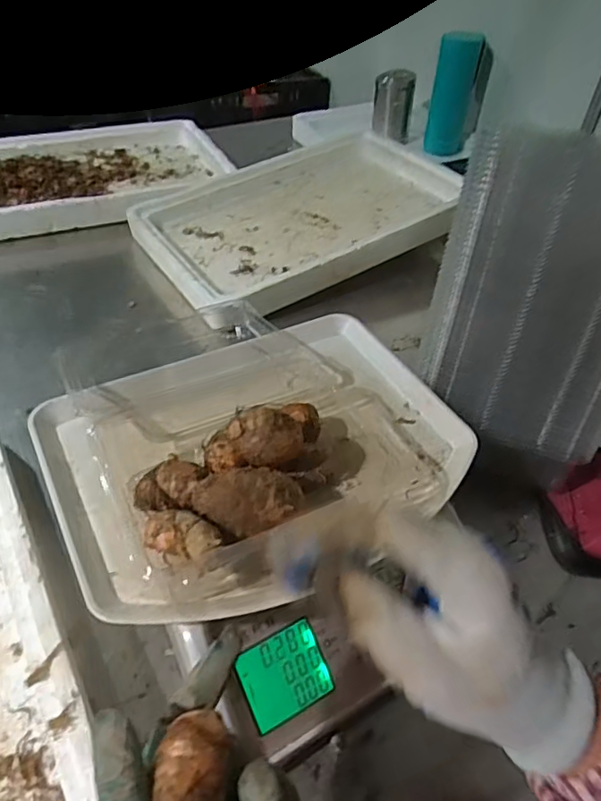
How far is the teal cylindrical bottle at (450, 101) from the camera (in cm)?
110.8
